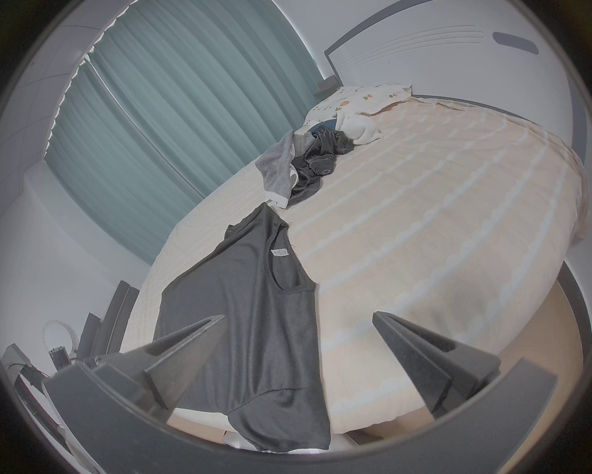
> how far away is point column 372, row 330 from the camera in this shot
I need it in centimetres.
approximately 16.2 centimetres
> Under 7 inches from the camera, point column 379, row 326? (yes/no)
yes
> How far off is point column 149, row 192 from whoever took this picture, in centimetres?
approximately 140.5 centimetres
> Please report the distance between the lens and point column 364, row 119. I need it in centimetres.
approximately 39.1 centimetres
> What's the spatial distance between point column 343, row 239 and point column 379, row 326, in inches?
approximately 7.8 inches
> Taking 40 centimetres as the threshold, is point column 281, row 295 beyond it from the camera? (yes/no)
no
